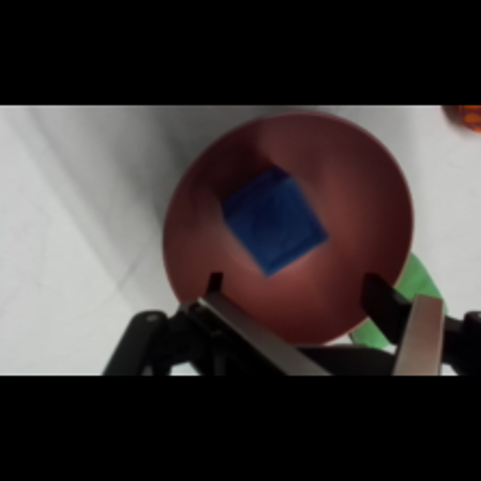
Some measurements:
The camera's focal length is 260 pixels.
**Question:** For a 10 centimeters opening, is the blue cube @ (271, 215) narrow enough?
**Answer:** yes

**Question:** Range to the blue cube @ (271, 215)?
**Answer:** 18.0 centimeters, roughly.

